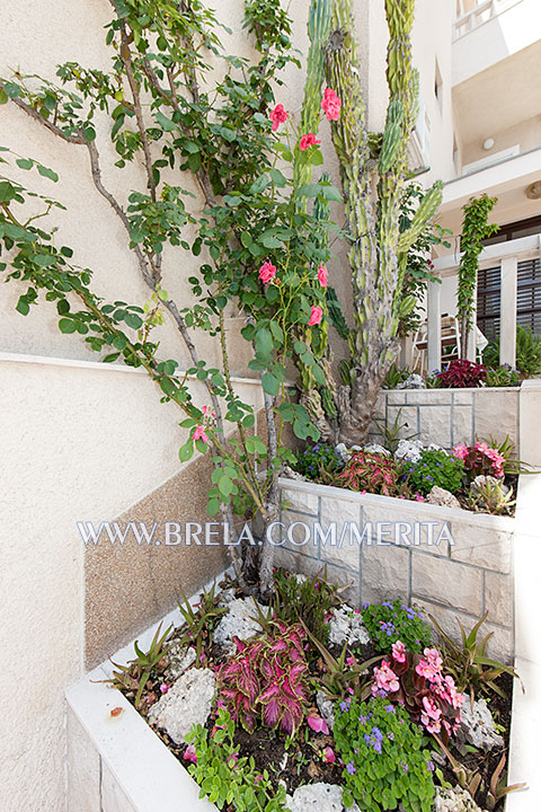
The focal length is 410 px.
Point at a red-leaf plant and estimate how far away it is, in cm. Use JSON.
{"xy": [267, 679], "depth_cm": 133.2}
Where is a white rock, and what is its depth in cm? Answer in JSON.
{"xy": [185, 704], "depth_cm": 137.2}
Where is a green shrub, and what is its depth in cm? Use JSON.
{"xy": [396, 626], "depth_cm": 152.5}
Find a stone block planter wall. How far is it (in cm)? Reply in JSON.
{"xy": [404, 554], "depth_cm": 169.0}
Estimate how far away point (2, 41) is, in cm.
136.2
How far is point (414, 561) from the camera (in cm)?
166.4
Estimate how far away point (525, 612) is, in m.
1.441
